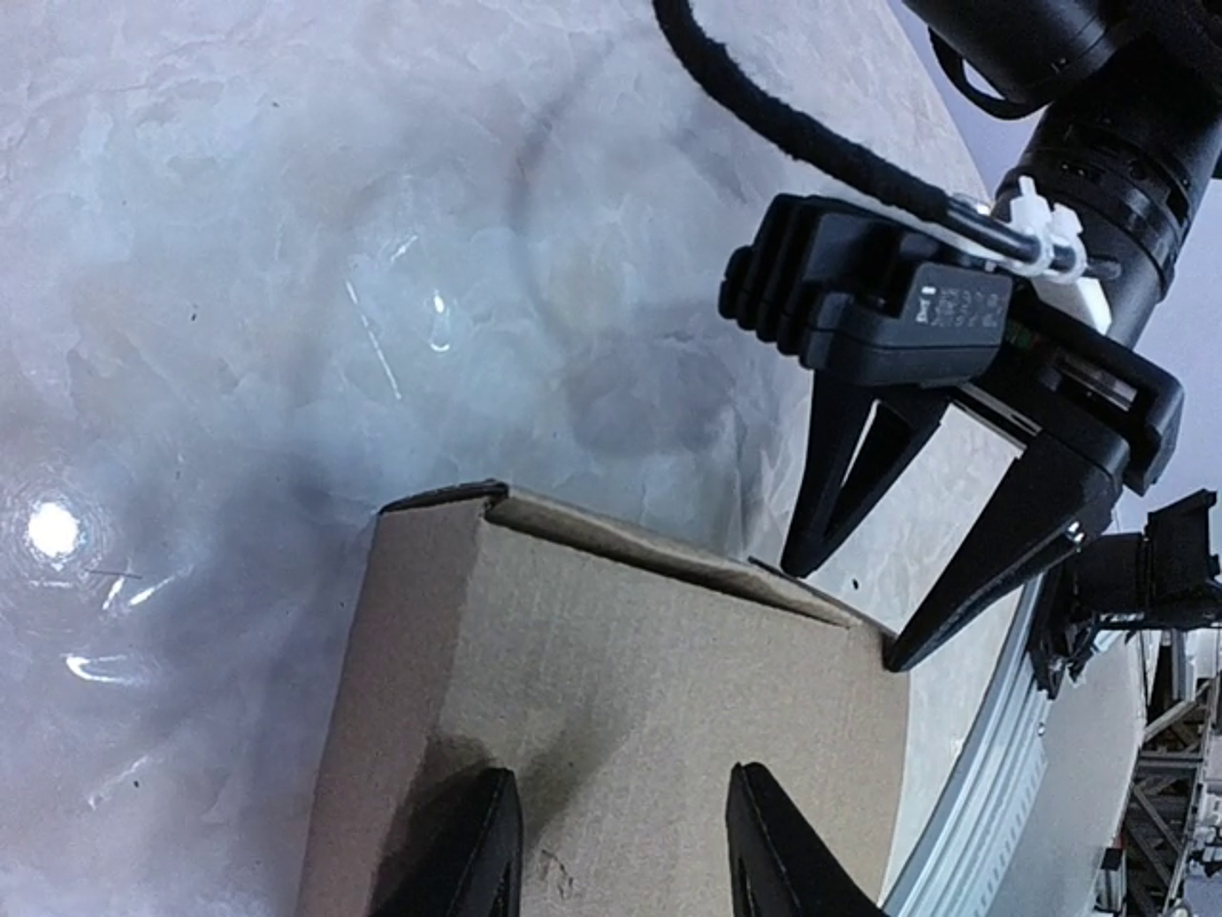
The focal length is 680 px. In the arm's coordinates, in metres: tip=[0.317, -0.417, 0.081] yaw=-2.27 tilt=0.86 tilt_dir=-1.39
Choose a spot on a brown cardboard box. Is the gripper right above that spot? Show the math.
Brown cardboard box: pixel (541, 639)
Where the gripper would land: (581, 777)
Error right in the picture ~ -0.007 m
Error up in the picture ~ 0.024 m
Picture right, in the arm's axes = (cos(yaw), sin(yaw)) = (cos(-2.27), sin(-2.27)) = (-0.644, -0.765)
Picture up, in the arm's axes = (-sin(yaw), cos(yaw)) = (0.765, -0.644)
Move = error right * picture right + error up * picture up = -0.007 * (-0.644, -0.765) + 0.024 * (0.765, -0.644) = (0.023, -0.010) m
Target = tip + move = (0.317, -0.417) + (0.023, -0.010) = (0.340, -0.427) m
Length of the move = sqrt(0.023**2 + (-0.010)**2) = 0.025 m
Lined up (within 0.02 m)? 0.025 >= 0.02, so no
